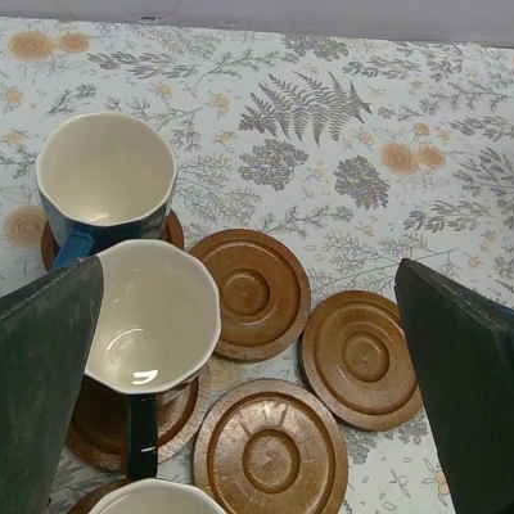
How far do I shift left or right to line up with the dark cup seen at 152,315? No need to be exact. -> I'd say 6cm left.
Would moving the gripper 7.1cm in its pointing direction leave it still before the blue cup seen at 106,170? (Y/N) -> Y
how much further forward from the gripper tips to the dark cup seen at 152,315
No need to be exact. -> Around 5cm forward.
